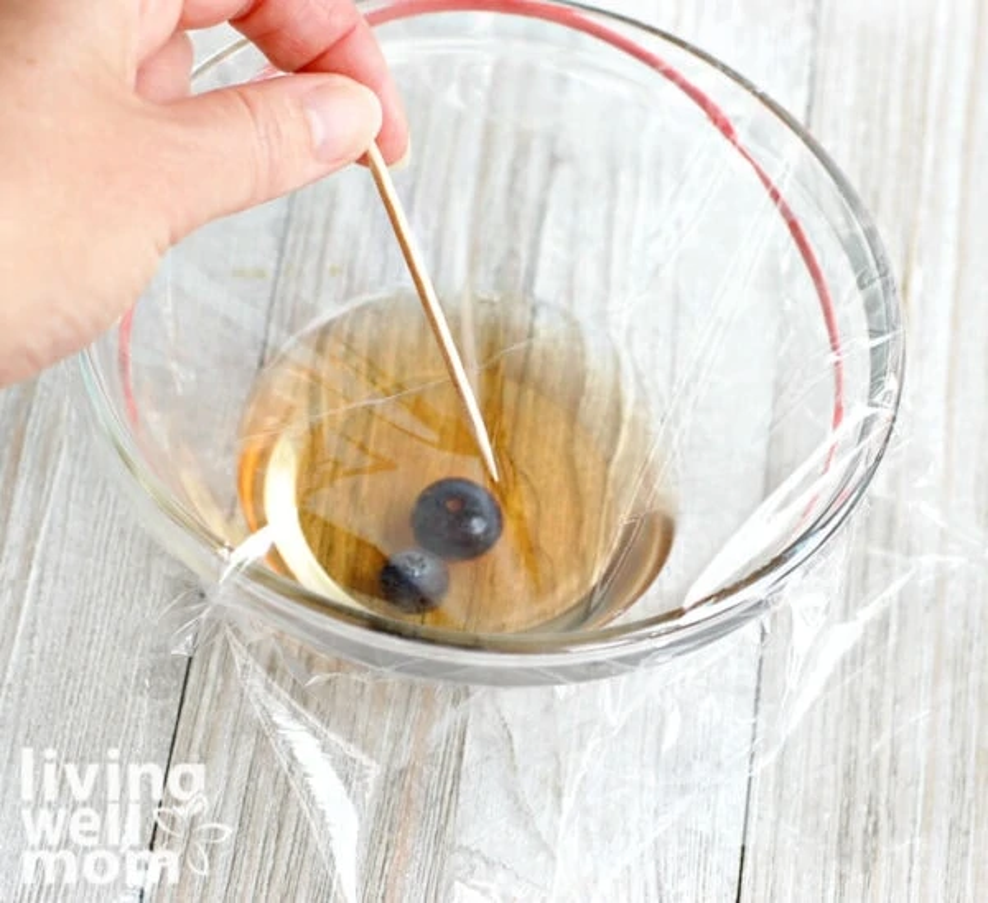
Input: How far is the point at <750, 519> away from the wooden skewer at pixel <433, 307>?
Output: Roughly 6.5 cm.
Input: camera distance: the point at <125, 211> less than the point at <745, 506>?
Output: yes
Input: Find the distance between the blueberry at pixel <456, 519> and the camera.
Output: It's roughly 37.8 cm from the lens.
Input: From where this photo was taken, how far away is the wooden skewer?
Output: The wooden skewer sits about 35.9 cm away.
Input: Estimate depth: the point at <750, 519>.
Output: Somewhere near 37.3 cm.
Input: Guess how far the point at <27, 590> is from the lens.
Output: Roughly 37.3 cm from the viewpoint.
